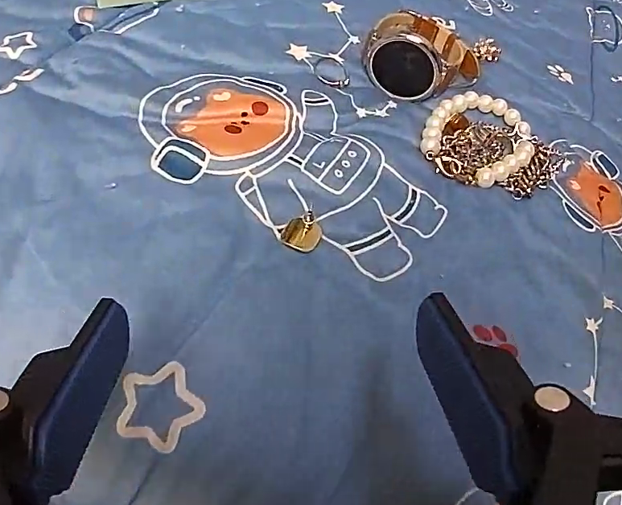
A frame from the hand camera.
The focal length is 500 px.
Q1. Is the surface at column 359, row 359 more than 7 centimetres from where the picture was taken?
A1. Yes.

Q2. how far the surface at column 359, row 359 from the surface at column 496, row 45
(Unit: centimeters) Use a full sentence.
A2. The segment joining the surface at column 359, row 359 and the surface at column 496, row 45 has a length of 25.4 centimetres.

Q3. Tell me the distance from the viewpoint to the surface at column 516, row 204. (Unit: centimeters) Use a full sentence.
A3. The estimated depth of the surface at column 516, row 204 from the camera is 21.7 centimetres.

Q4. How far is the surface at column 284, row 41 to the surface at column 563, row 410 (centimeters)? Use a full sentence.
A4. The estimated distance from the surface at column 563, row 410 to the surface at column 284, row 41 is 23.0 centimetres.

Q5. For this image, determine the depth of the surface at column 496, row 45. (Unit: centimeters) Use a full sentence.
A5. The camera is separated from the surface at column 496, row 45 by 30.3 centimetres.

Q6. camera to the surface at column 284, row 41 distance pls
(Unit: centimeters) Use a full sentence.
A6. The image puts the surface at column 284, row 41 at a depth of 24.7 centimetres.

